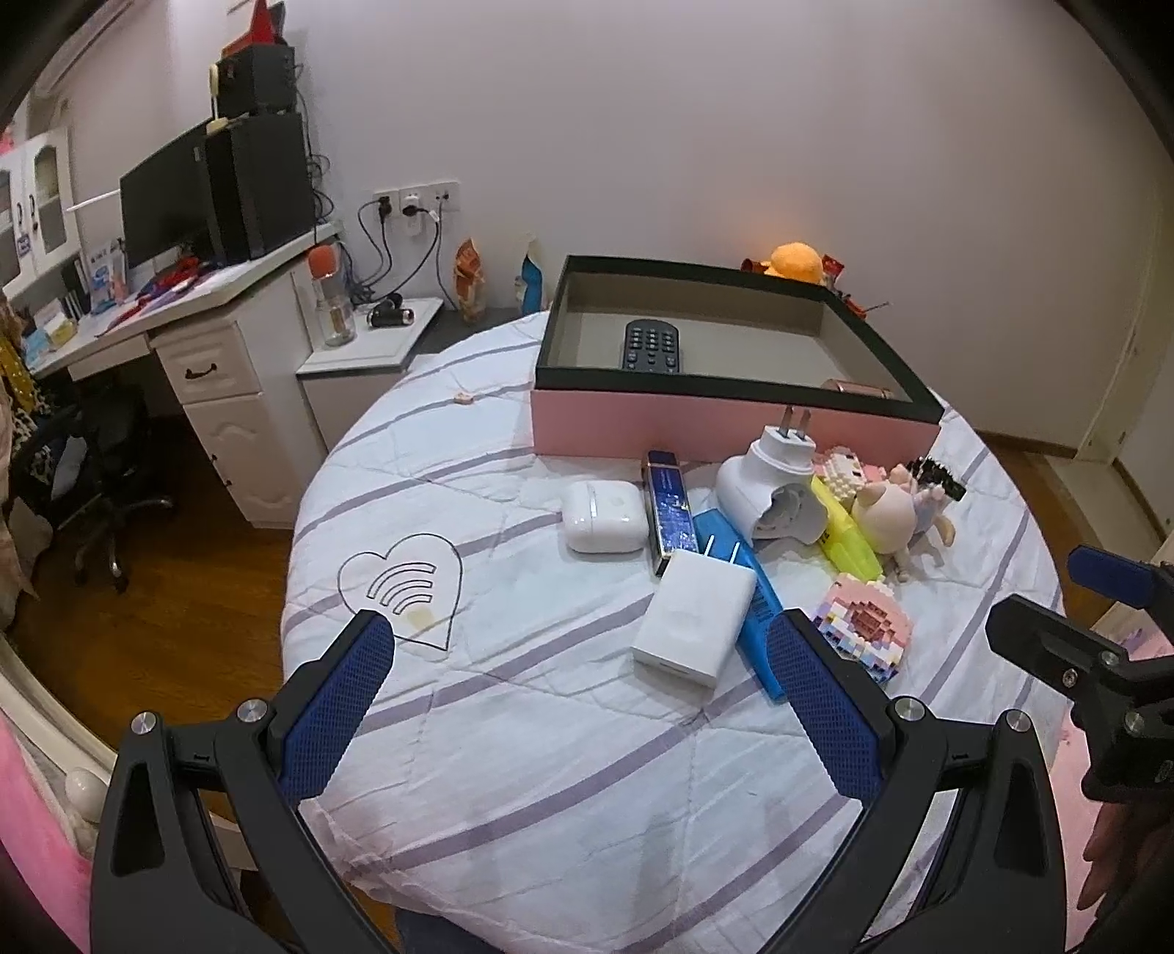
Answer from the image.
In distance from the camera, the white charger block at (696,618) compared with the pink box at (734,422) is closer.
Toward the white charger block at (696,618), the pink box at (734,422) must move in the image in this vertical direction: down.
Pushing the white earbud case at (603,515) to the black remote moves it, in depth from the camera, farther
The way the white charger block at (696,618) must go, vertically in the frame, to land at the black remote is up.
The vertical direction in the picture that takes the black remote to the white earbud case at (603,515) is down.
